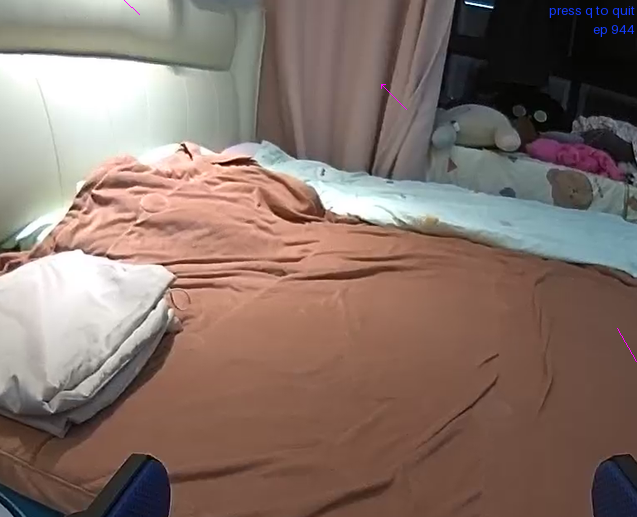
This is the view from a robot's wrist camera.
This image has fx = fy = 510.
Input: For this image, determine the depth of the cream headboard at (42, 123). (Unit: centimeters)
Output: approx. 89.0 centimetres
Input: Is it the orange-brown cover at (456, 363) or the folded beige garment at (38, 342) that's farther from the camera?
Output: the orange-brown cover
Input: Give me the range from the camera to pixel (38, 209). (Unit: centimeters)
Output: approx. 90.6 centimetres
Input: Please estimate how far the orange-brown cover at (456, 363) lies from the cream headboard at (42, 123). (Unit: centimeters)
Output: approx. 88.5 centimetres
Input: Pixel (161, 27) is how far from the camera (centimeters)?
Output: approx. 130.3 centimetres
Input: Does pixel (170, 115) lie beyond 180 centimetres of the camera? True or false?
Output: false
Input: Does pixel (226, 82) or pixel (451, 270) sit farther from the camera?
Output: pixel (226, 82)
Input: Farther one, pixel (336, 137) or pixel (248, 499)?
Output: pixel (336, 137)
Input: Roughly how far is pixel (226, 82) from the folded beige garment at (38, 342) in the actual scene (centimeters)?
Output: approx. 144.9 centimetres
